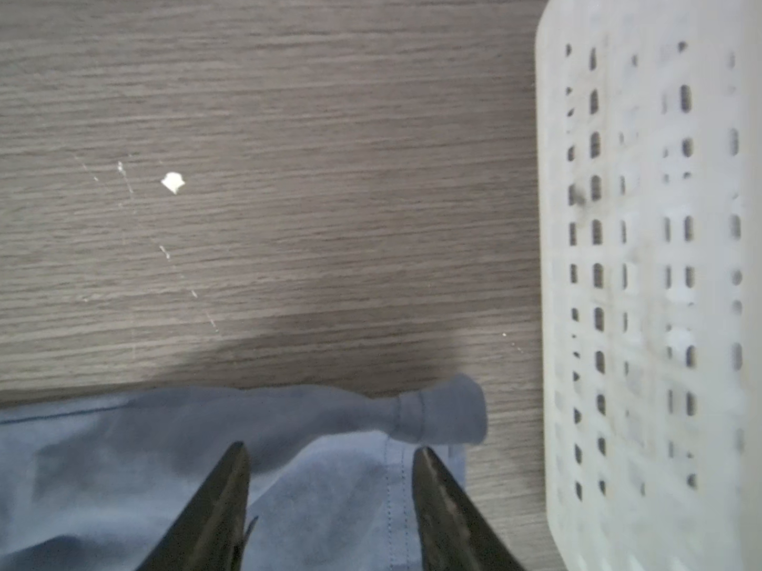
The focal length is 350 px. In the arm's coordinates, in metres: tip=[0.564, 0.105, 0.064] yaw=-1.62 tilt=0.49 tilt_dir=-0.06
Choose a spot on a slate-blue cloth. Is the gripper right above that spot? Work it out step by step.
Slate-blue cloth: at (50, 487)
Where the gripper would land: (332, 409)
Offset right in the image ≈ -0.099 m
Offset up in the image ≈ -0.023 m
Image right, in the arm's axes = (cos(yaw), sin(yaw)) = (cos(-1.62), sin(-1.62)) = (-0.049, -0.999)
Image up, in the arm's axes = (-sin(yaw), cos(yaw)) = (0.999, -0.049)
Move = offset right * image right + offset up * image up = -0.099 * (-0.049, -0.999) + (-0.023) * (0.999, -0.049) = (-0.018, 0.100) m
Goal = tip + move = (0.564, 0.105) + (-0.018, 0.100) = (0.546, 0.205) m
Distance to move = sqrt((-0.018)^2 + 0.100^2) = 0.102 m
Lined up (within 0.02 m)? 0.102 >= 0.02, so no
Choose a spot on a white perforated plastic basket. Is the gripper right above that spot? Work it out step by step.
White perforated plastic basket: at (639, 84)
Where the gripper would land: (332, 409)
Offset right in the image ≈ 0.070 m
Offset up in the image ≈ 0.089 m
Image right, in the arm's axes = (cos(yaw), sin(yaw)) = (cos(-1.62), sin(-1.62)) = (-0.049, -0.999)
Image up, in the arm's axes = (-sin(yaw), cos(yaw)) = (0.999, -0.049)
Move = offset right * image right + offset up * image up = 0.070 * (-0.049, -0.999) + 0.089 * (0.999, -0.049) = (0.085, -0.074) m
Goal = tip + move = (0.564, 0.105) + (0.085, -0.074) = (0.649, 0.031) m
Distance to move = sqrt(0.085^2 + (-0.074)^2) = 0.113 m
Lined up (within 0.02 m)? 0.113 >= 0.02, so no
